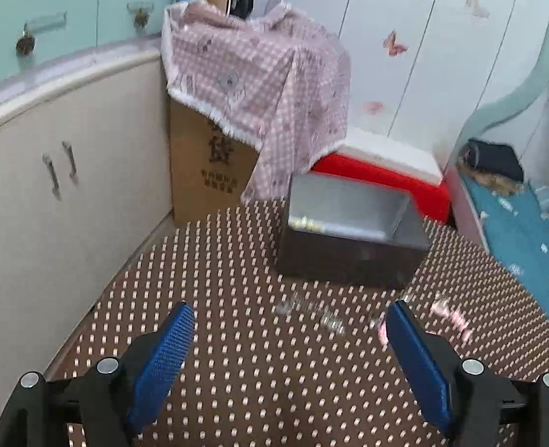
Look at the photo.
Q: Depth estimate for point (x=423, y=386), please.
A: approx. 7.2 centimeters
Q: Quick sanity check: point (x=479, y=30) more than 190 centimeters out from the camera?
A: no
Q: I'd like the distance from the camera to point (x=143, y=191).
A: approx. 103.4 centimeters
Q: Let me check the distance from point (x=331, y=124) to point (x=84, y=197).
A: approx. 104.2 centimeters
